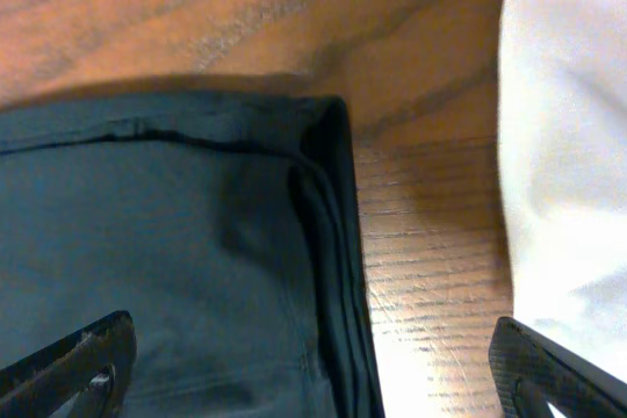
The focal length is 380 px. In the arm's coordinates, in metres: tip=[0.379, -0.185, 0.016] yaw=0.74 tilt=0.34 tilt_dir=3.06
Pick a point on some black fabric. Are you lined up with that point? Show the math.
Black fabric: pixel (157, 204)
Where the gripper would land: (331, 303)
Gap right in the image ≈ -0.064 m
Gap up in the image ≈ 0.028 m
Image right, in the arm's axes = (cos(yaw), sin(yaw)) = (cos(0.74), sin(0.74)) = (0.738, 0.674)
Image up, in the arm's axes = (-sin(yaw), cos(yaw)) = (-0.674, 0.738)
Move = gap right × image right + gap up × image up = -0.064 × (0.738, 0.674) + 0.028 × (-0.674, 0.738) = (-0.066, -0.022) m
Goal = tip + move = (0.379, -0.185) + (-0.066, -0.022) = (0.313, -0.207) m
Length of the move = √((-0.066)² + (-0.022)²) = 0.070 m
Lined up (within 0.02 m)? 0.070 ≥ 0.02, so no
